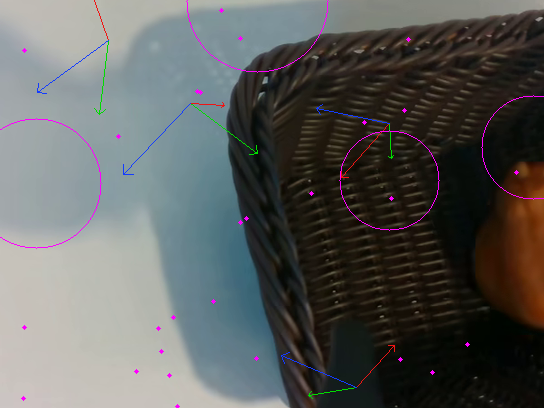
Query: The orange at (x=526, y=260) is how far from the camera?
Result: 28.5 cm.
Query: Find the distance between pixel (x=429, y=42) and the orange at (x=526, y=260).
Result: 14.7 cm.
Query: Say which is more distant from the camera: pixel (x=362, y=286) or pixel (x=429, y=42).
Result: Pixel (x=362, y=286).
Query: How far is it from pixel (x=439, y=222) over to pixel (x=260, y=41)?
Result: 17.7 cm.
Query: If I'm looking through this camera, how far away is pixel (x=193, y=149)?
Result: 30.4 cm.
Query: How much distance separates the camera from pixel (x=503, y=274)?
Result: 30.1 cm.
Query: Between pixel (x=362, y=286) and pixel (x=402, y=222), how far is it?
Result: 5.2 cm.
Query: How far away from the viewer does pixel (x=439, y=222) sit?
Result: 32.6 cm.
